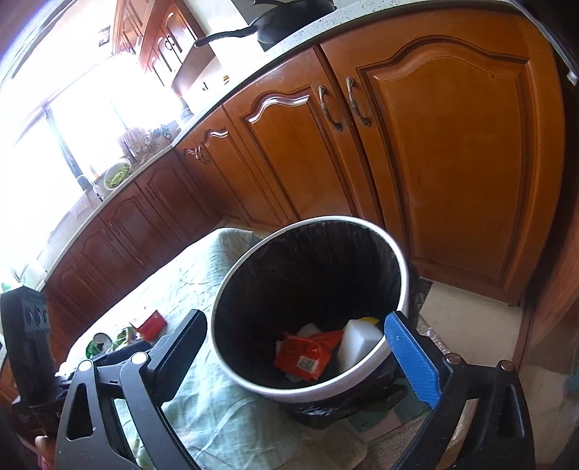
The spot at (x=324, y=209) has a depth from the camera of 0.713 metres.
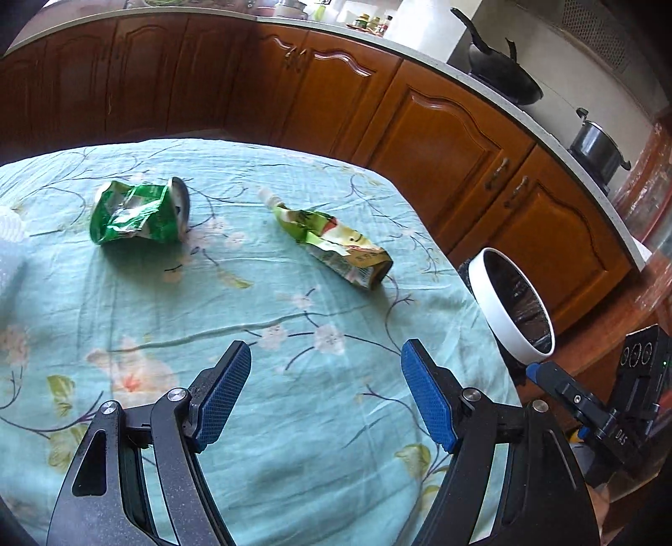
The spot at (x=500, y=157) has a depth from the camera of 0.495 metres.
